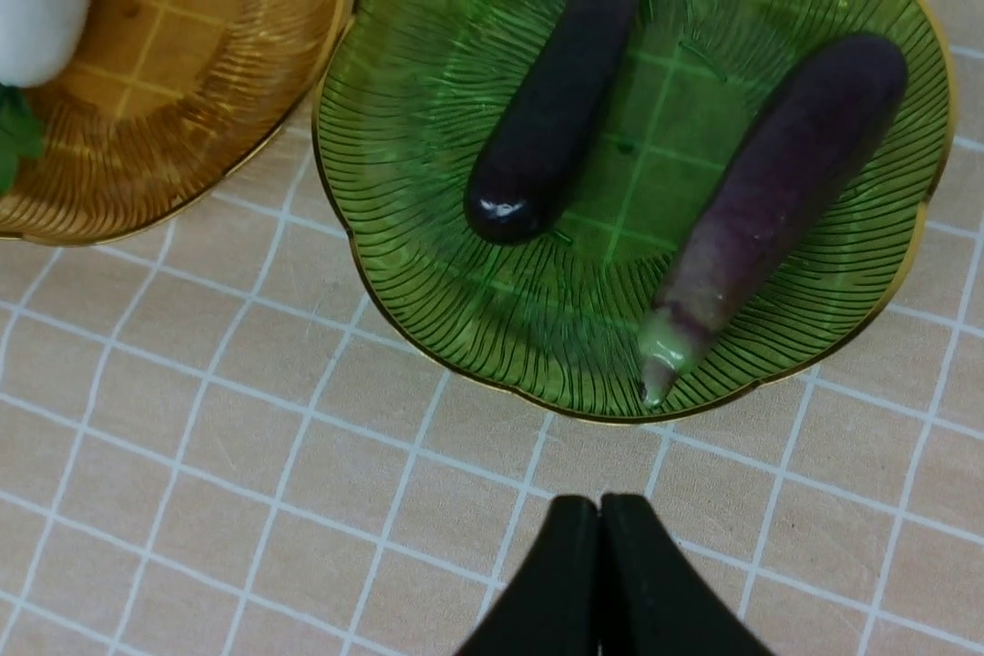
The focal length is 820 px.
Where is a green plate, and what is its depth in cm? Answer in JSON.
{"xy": [425, 229], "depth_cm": 36.3}
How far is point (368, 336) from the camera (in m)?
0.364
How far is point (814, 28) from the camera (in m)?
0.355
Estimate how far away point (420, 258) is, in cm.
35.6
